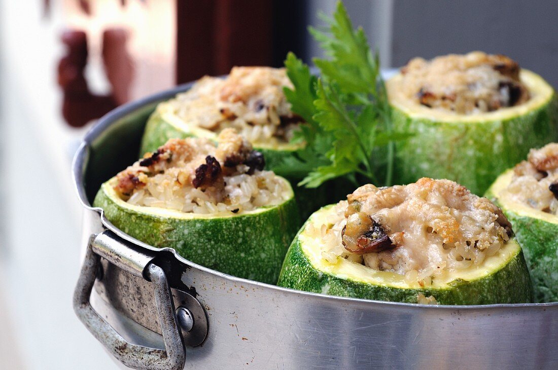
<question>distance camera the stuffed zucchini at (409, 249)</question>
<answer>about 32.3 cm</answer>
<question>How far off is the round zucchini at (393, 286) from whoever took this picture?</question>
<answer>about 31.2 cm</answer>
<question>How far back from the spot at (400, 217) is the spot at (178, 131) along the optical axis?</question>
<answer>about 10.0 cm</answer>
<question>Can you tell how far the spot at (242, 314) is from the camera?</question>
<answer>about 30.8 cm</answer>
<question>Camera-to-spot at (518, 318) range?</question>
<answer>about 29.0 cm</answer>
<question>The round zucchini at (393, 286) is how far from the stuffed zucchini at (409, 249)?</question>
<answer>about 1.7 cm</answer>
